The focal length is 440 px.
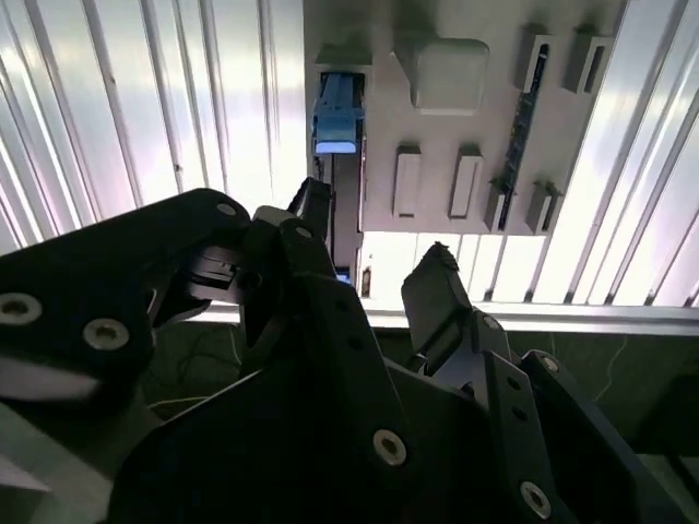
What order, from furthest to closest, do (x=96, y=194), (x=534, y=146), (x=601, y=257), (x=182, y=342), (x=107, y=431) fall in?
(x=182, y=342) → (x=601, y=257) → (x=96, y=194) → (x=534, y=146) → (x=107, y=431)

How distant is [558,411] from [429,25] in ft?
0.888

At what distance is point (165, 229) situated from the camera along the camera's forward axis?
0.088m

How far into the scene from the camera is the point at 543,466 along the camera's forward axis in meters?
0.074

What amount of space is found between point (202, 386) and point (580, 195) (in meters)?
1.640

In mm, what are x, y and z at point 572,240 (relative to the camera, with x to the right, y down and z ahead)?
(203, -17, 388)

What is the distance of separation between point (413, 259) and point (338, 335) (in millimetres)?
330

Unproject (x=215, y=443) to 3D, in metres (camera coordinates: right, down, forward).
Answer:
(-0.019, 0.026, 0.061)

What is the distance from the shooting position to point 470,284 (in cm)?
41.7

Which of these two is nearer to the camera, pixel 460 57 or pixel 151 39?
pixel 460 57

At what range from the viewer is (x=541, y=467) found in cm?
7.4

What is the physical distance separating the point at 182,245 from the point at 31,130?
352mm

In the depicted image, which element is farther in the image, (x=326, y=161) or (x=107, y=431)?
(x=326, y=161)

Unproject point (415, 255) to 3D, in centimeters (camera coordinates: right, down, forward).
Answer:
(6.3, -0.4, 40.0)

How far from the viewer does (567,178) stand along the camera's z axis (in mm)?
354

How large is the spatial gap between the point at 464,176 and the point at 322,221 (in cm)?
23.7

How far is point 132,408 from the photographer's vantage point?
0.065 meters

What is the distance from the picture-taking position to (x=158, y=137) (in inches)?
13.54

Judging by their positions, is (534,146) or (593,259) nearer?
(534,146)

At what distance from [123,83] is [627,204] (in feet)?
1.373

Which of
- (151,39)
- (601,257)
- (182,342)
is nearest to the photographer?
(151,39)

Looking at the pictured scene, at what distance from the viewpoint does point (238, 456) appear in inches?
2.41

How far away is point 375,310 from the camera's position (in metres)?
0.436
